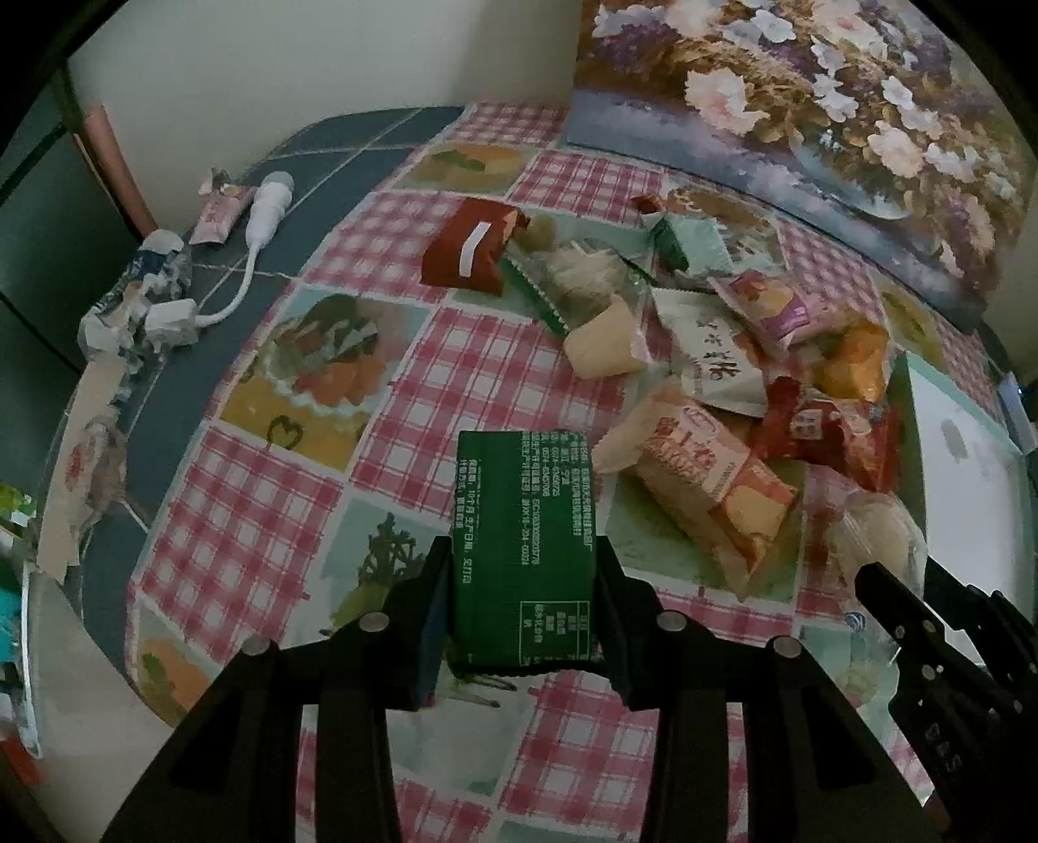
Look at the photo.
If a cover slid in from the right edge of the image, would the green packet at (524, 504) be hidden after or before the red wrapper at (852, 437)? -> after
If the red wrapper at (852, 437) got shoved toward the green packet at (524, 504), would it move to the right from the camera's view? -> no
